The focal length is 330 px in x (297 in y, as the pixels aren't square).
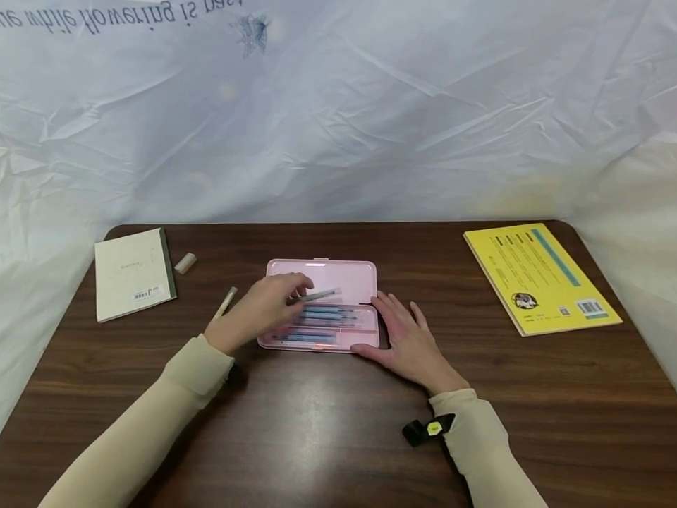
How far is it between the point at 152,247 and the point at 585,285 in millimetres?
830

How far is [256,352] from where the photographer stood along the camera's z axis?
1.741ft

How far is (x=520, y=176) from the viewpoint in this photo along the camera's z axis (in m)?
0.58

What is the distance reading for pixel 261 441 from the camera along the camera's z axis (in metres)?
0.47

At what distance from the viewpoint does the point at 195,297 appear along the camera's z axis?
597 mm

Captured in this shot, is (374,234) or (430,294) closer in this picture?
(430,294)

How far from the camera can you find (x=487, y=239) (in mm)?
684

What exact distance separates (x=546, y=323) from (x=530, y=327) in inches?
1.15

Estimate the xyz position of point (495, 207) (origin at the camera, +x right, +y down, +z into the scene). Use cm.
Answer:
(30.0, -10.1, 67.2)

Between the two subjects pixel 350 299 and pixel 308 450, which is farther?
pixel 350 299

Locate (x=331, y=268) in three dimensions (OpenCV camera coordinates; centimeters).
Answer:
(-1.4, 2.8, 59.2)

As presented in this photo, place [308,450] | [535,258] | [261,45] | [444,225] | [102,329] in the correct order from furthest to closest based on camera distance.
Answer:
[444,225] → [535,258] → [102,329] → [308,450] → [261,45]

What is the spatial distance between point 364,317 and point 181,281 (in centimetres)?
35.9

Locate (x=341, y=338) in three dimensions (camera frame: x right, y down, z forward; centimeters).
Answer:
(0.4, 15.5, 54.5)

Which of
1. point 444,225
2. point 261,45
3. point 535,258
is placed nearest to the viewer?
point 261,45

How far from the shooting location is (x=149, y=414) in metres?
0.36

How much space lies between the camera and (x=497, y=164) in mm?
561

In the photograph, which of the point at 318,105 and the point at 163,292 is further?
the point at 163,292

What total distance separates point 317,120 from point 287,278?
0.26m

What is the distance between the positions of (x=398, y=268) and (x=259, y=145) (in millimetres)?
359

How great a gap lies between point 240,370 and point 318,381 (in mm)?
127

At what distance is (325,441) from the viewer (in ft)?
1.53

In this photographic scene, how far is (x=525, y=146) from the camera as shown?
528mm
